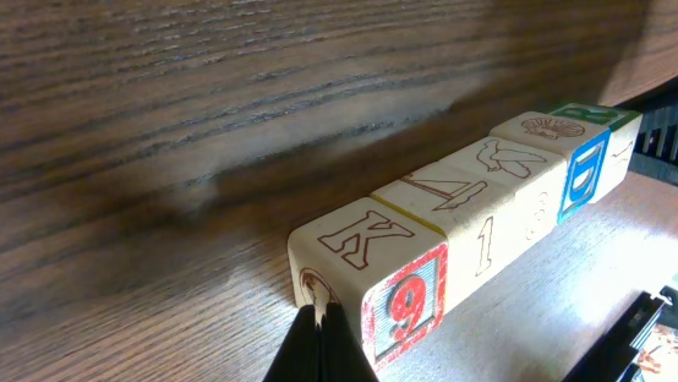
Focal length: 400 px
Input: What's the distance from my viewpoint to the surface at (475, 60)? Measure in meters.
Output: roughly 0.131 m
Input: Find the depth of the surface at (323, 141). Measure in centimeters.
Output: roughly 10.3 cm
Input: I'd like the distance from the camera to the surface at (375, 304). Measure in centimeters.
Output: roughly 8.8 cm
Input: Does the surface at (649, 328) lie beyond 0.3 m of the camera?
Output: yes
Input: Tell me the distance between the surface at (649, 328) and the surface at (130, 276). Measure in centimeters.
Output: roughly 59.0 cm
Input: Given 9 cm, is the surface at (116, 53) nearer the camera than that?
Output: yes
